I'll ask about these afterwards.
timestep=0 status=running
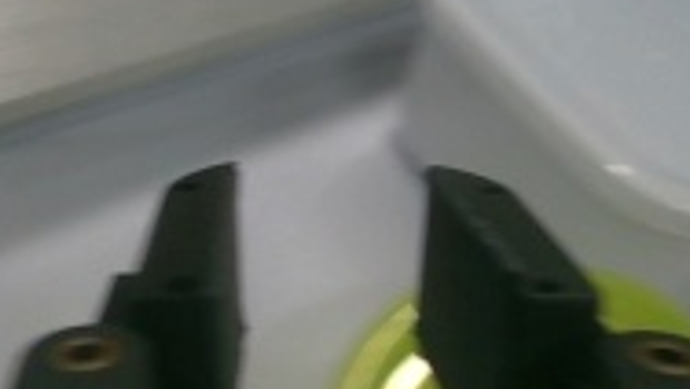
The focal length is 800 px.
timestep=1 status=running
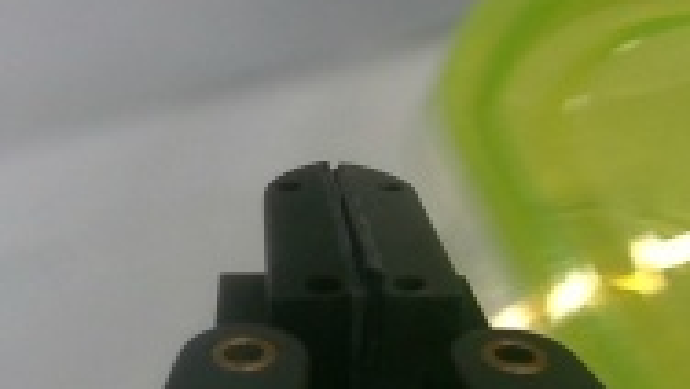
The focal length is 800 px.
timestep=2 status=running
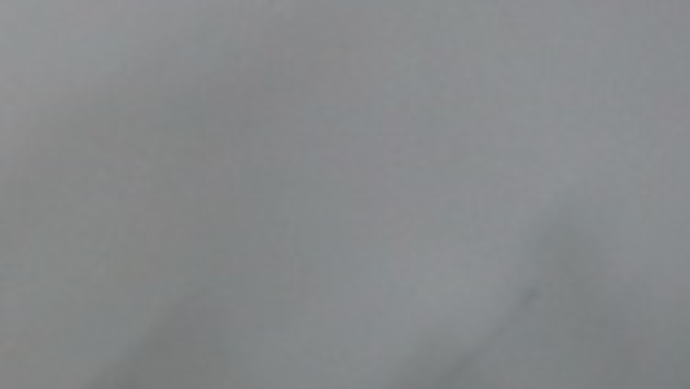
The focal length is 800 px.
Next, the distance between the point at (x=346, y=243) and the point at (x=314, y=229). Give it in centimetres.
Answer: About 0.6 cm.
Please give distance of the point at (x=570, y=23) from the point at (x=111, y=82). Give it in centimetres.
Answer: ~8.9 cm
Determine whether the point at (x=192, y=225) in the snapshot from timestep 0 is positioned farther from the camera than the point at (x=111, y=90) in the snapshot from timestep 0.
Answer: No.
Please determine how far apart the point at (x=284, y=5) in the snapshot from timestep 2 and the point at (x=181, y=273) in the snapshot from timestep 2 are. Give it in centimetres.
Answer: My estimate is 6.1 cm.
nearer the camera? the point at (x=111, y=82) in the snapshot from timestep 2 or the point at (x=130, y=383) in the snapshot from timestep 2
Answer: It looks like the point at (x=130, y=383) in the snapshot from timestep 2 is nearer.
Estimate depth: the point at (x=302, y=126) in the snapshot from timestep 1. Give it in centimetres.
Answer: 18.0 cm.
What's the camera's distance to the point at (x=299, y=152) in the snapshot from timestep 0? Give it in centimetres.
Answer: It's roughly 28.2 cm from the lens.
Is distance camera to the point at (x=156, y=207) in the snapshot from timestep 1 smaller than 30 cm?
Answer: Yes.
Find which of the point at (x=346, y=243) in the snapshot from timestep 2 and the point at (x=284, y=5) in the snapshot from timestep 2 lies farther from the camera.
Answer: The point at (x=284, y=5) in the snapshot from timestep 2, I'd say.
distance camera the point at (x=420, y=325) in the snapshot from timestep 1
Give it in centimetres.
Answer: Looks like 8.5 cm.
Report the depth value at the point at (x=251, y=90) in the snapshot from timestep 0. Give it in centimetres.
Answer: That's 29.9 cm.
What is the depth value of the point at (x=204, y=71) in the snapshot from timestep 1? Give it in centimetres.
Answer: It's 18.4 cm away.
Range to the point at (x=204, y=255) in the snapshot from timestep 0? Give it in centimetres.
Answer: It's roughly 8.8 cm from the lens.
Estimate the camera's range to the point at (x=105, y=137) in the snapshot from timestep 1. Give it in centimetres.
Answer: Roughly 16.9 cm.
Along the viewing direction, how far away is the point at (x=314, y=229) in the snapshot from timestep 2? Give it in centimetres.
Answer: 13.4 cm from the camera.
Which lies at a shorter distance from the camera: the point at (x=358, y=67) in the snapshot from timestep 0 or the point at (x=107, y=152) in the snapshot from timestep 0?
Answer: The point at (x=107, y=152) in the snapshot from timestep 0 is the nearer one.
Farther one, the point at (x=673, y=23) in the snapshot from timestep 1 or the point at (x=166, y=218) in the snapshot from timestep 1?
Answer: I think the point at (x=673, y=23) in the snapshot from timestep 1.
